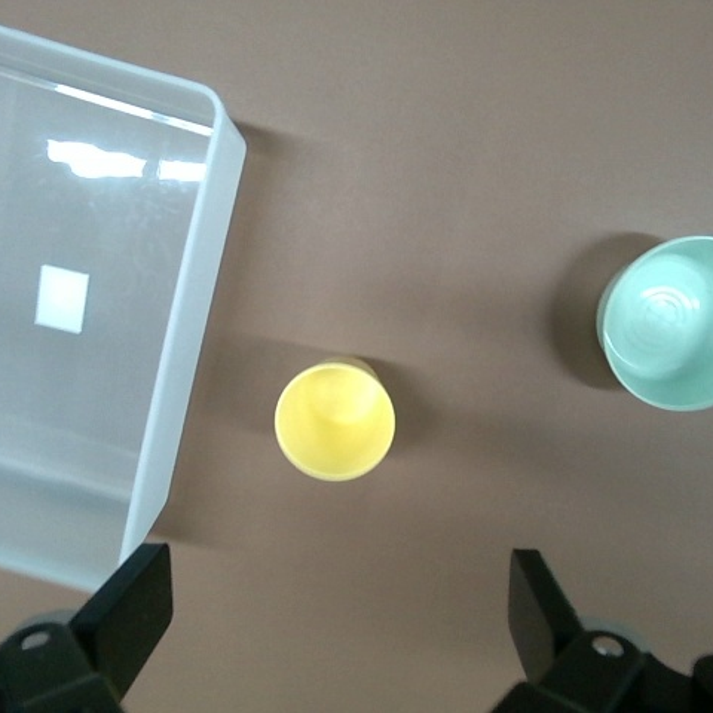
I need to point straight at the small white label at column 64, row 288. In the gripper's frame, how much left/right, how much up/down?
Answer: 227 mm to the left; 94 mm up
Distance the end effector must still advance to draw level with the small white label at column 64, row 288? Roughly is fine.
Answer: around 277 mm
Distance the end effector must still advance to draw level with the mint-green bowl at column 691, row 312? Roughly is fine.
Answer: around 275 mm
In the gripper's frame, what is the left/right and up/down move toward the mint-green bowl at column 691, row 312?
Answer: 246 mm to the right; 76 mm up
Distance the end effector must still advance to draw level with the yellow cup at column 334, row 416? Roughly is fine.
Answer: around 286 mm
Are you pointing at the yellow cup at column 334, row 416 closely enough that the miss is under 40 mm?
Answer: yes
